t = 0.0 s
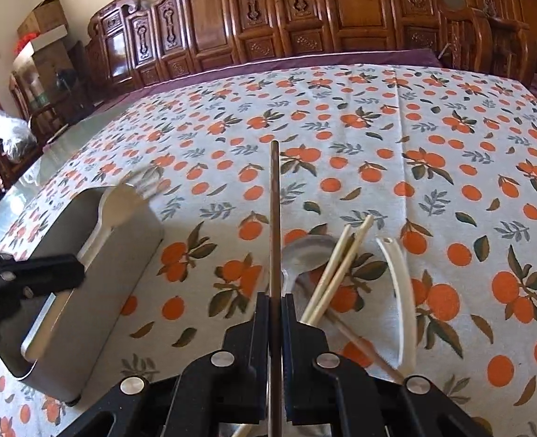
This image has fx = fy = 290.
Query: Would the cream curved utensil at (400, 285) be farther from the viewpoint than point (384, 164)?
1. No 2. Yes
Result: 1.
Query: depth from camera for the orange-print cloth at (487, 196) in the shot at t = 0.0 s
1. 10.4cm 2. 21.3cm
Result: 2.
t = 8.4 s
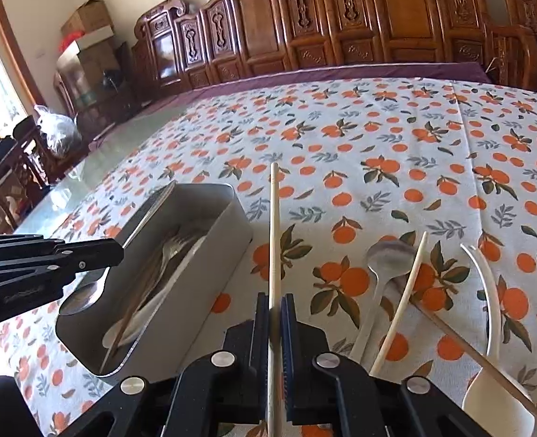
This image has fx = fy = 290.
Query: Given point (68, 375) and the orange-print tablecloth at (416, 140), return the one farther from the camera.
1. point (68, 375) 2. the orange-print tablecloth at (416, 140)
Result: 2.
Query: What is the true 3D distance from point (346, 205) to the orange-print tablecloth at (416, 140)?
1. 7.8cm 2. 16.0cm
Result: 2.
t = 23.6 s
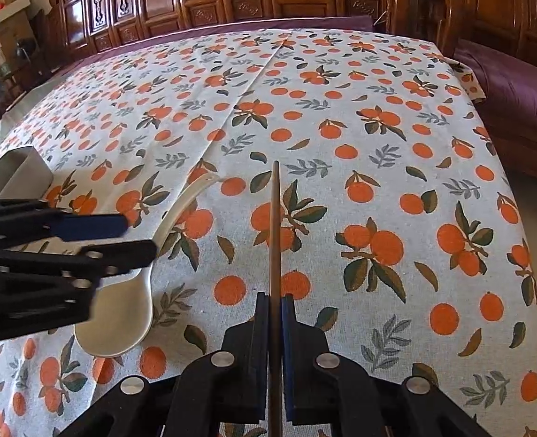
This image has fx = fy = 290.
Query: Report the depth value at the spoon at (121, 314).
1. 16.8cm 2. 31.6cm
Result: 1.
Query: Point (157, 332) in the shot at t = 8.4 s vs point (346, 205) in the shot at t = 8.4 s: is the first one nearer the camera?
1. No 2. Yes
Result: 2.
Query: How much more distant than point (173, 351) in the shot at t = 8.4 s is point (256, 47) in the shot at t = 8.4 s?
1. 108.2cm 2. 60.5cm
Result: 1.
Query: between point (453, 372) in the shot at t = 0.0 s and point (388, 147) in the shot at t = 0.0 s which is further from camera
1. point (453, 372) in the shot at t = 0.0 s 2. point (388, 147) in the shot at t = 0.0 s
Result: 2.
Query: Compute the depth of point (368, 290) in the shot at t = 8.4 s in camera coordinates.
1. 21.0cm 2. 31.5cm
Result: 1.
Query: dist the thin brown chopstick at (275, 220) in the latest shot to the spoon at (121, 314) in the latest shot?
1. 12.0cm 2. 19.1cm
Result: 1.
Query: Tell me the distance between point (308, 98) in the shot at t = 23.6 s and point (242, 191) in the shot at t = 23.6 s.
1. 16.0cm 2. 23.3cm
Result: 1.
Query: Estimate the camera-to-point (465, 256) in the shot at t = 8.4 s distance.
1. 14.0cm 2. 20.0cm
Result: 2.
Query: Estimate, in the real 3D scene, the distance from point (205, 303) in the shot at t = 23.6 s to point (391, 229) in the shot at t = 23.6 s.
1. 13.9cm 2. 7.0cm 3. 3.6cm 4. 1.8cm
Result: 1.
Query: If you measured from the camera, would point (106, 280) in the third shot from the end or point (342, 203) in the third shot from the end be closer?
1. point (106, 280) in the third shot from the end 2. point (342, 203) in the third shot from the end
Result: 1.
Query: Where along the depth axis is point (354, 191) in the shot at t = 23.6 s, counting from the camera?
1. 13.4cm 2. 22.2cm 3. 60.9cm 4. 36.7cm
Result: 2.
